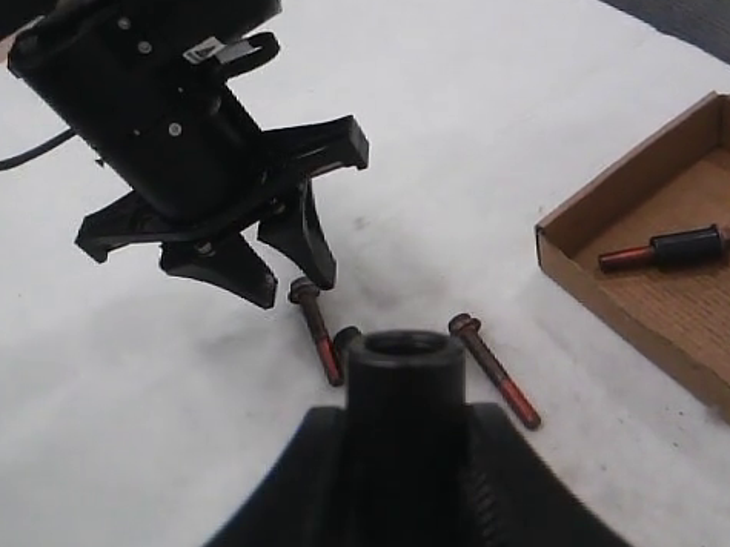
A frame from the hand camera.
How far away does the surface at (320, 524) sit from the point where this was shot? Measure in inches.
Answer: 3.4 inches
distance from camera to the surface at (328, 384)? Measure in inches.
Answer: 17.4 inches
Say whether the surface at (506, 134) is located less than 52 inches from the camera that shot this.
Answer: yes
